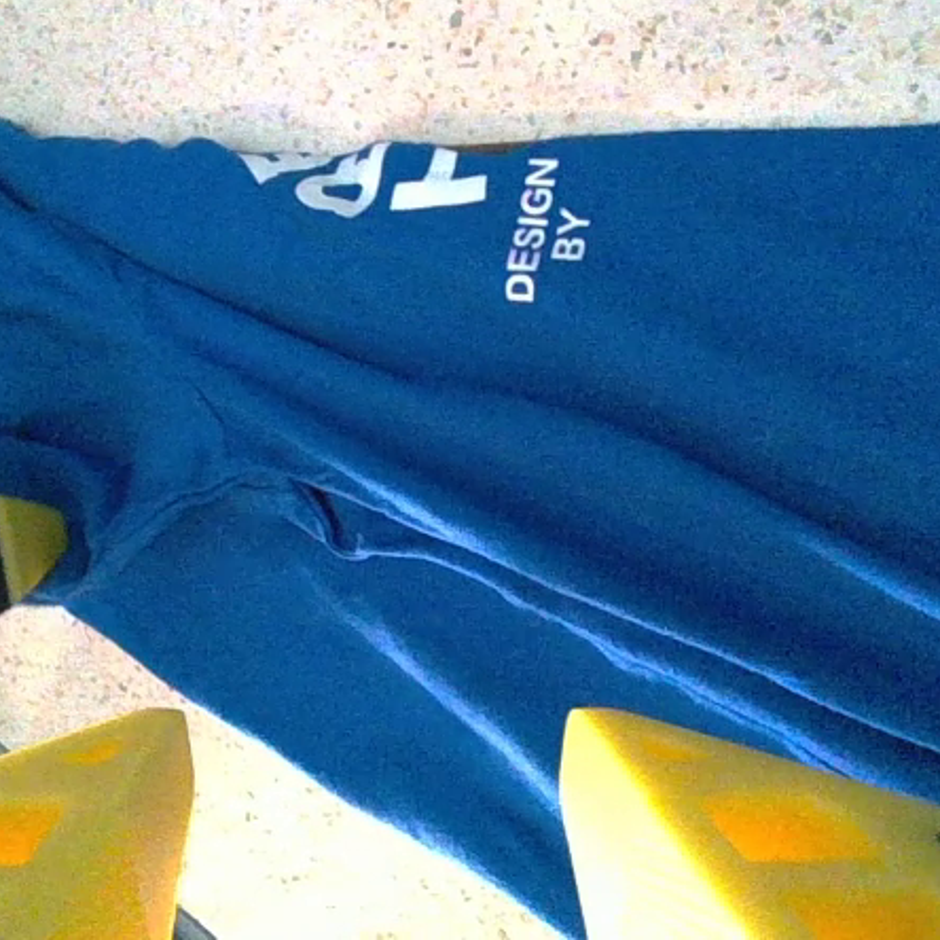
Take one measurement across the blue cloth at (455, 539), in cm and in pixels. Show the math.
Real size: about 19.8 cm
Opposite edges: (451, 852), (461, 154)
Size in the image = sqrt((461 - 451)^2 + (852 - 154)^2) = 698 px
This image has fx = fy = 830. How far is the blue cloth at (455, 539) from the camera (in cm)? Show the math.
Distance from the camera = focal length * real size / size in the image = 830 * 19.8 / 698 = 23.5 cm
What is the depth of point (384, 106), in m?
0.241
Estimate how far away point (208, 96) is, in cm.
28.8
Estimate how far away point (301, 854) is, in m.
0.306
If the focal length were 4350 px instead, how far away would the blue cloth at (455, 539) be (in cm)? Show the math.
Distance from the camera = focal length * real size / size in the image = 4350 * 19.8 / 698 = 123.4 cm
